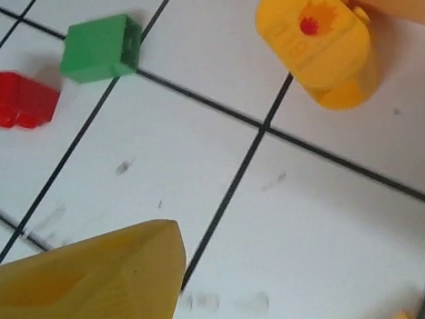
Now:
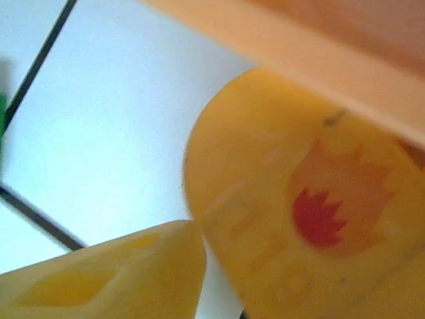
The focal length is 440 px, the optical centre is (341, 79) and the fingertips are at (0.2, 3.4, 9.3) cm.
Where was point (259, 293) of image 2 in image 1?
[286, 53]
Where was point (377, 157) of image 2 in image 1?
[332, 4]
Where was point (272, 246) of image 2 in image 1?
[292, 37]
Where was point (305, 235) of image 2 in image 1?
[304, 31]
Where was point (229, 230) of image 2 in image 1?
[274, 34]
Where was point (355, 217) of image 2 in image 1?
[323, 23]
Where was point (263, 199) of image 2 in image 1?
[288, 22]
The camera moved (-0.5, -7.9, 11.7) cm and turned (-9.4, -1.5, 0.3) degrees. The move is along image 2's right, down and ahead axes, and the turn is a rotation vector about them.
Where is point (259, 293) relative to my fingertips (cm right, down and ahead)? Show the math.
Same point in image 1: (286, 53)
Lens distortion: small
Corrected for the turn = (286, 53) rotated by (9.4, 1.5, -0.3) degrees = (296, -20)
Shift in y = -20 − 293 = -313 px
Pixels from centre = -20 − 79 = -99 px
Depth = (focal length × move down − pixels from centre × move ahead) ÷ shift = (440 × (-7.9) − (-99) × 11.7) ÷ (-313) = (-3476 − (-1158.3)) ÷ (-313) = -2317.7 ÷ (-313) = 7.4 cm
Right of the camera = (x − centre x) × depth ÷ focal length = (259 − 341) × 7.4 ÷ 440 = -1.4 cm
Down from the camera = (y − centre y) × depth ÷ focal length = (293 − 79) × 7.4 ÷ 440 = 3.6 cm
From the fingertips = (right, down, depth) − fingertips = (-1.4, 3.6, 7.4) − (0.2, 3.4, 9.3) = (-1.6, 0.2, -1.9) cm
Between the fingers? yes
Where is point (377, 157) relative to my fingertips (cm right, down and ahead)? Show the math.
Same point in image 1: (332, 4)
Lens distortion: small
Corrected for the turn = (332, 4) rotated by (9.4, 1.5, -0.3) degrees = (343, -73)
Shift in y = -73 − 157 = -230 px
Pixels from centre = -73 − 79 = -152 px
Depth = (focal length × move down − pixels from centre × move ahead) ÷ shift = (440 × (-7.9) − (-152) × 11.7) ÷ (-230) = (-3476 − (-1778.4)) ÷ (-230) = -1697.6 ÷ (-230) = 7.4 cm
Right of the camera = (x − centre x) × depth ÷ focal length = (377 − 341) × 7.4 ÷ 440 = 0.6 cm
Down from the camera = (y − centre y) × depth ÷ focal length = (157 − 79) × 7.4 ÷ 440 = 1.3 cm
From the fingertips = (right, down, depth) − fingertips = (0.6, 1.3, 7.4) − (0.2, 3.4, 9.3) = (0.4, -2.1, -1.9) cm
Between the fingers? no
